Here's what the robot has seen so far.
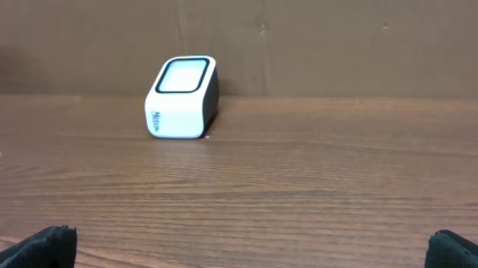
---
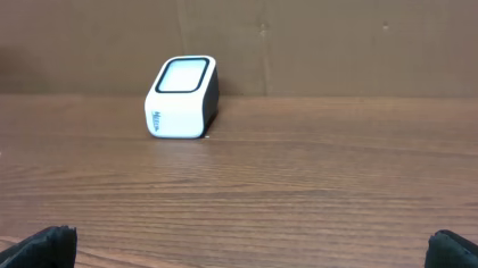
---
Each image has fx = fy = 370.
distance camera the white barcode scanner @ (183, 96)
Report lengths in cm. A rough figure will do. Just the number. 53
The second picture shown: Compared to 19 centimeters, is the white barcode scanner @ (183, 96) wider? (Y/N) N
